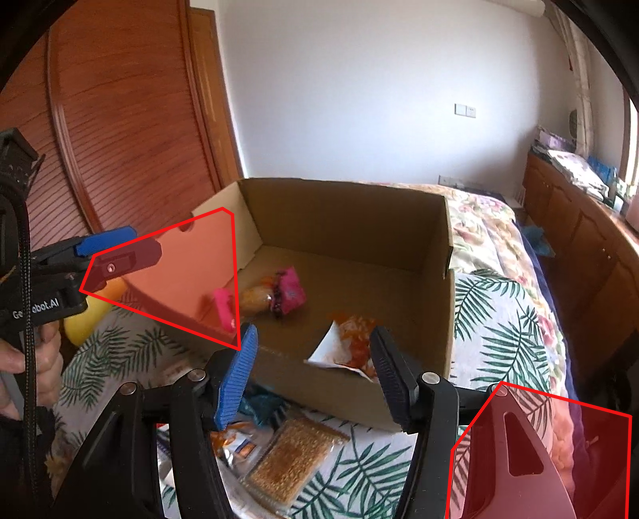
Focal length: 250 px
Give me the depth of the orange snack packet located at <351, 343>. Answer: 9.5 in.
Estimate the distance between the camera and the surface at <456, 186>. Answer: 65.9 in.
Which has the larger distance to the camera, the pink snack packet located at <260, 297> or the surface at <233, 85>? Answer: The surface at <233, 85>.
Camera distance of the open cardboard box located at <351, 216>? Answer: 12.6 in.
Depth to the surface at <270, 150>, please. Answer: 79.5 in.
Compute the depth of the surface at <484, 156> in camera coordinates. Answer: 56.1 in.
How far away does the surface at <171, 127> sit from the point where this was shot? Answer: 32.5 in.
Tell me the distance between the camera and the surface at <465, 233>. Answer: 32.5 in.
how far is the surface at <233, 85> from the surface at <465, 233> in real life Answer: 83.2 in.
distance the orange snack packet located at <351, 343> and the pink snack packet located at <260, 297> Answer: 4.8 in.
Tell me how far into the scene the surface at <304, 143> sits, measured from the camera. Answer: 74.4 in.
